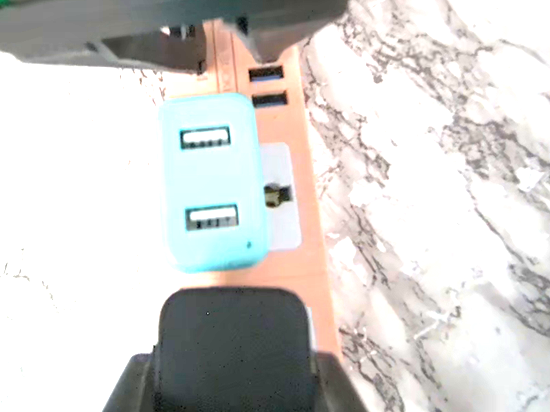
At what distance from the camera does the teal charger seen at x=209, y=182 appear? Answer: 10.7 cm
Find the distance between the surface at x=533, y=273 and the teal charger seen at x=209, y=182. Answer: 14.6 cm
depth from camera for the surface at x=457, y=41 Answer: 20.4 cm
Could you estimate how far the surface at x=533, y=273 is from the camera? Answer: 19.6 cm
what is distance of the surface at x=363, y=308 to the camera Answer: 18.7 cm
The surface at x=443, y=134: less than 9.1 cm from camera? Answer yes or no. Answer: no
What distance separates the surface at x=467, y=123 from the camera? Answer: 20.0 cm
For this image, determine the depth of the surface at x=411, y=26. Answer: 20.2 cm
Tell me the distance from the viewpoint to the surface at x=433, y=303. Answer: 19.0 cm
